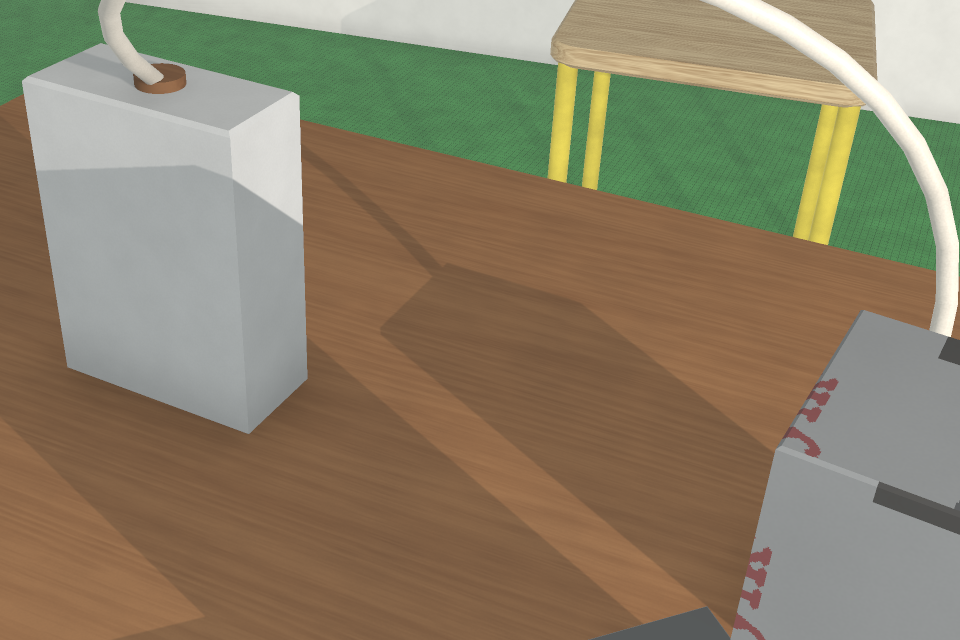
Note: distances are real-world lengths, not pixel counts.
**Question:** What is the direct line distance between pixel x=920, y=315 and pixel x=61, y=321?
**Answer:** Approx. 45.9 centimetres.

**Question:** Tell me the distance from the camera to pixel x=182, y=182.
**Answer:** Approx. 51.0 centimetres.

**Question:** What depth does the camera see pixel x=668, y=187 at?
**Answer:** Approx. 235.2 centimetres.

